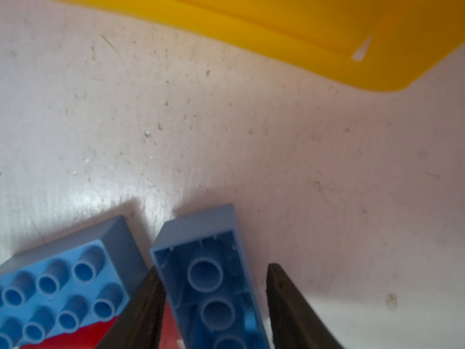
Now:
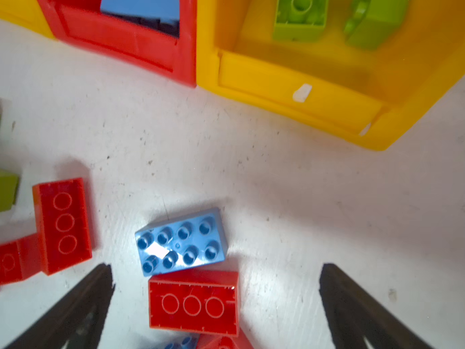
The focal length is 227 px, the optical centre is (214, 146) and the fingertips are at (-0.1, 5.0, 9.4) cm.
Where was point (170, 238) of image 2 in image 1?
[31, 292]
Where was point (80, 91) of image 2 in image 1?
out of view
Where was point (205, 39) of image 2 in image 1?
out of view
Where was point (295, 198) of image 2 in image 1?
[246, 185]
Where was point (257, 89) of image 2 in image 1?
out of view
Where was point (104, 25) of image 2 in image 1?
out of view
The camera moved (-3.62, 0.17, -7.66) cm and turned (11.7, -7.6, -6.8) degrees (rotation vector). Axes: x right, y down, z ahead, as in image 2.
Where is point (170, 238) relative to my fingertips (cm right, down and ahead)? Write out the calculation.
In image 1: (31, 292)
Lens distortion: small
Without the rotation = (31, 292) rotated by (-11.7, 7.6, 6.8) degrees = (35, 323)
Shift in x = 35 − 170 = -135 px
Pixels from centre = 35 − 214 = -179 px
Depth = (focal length × move right − pixels from centre × move ahead) ÷ shift = (227 × (-3.62) − (-179) × (-7.66)) ÷ (-135) = (-821.74 − 1371.14) ÷ (-135) = -2192.88 ÷ (-135) = 16.2 cm
Right of the camera ≈ -3.1 cm
Down from the camera ≈ 6.1 cm
Offset = (right, down, depth) − fingertips = (-3.1, 6.1, 16.2) − (-0.1, 5.0, 9.4) = (-3.0, 1.1, 6.8) cm
Is that point where the fingertips would close? no
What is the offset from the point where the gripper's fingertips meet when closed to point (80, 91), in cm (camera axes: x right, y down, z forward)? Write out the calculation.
In image 1: out of view, so can't triangulate
Depth by eye ≈ 20.7 cm
Right of the camera ≈ -12.2 cm
Down from the camera ≈ -4.7 cm
Offset = (right, down, depth) − fingertips = (-12.2, -4.7, 20.7) − (-0.1, 5.0, 9.4) = (-12.1, -9.7, 11.3) cm
Is that point where the fingertips would close? no
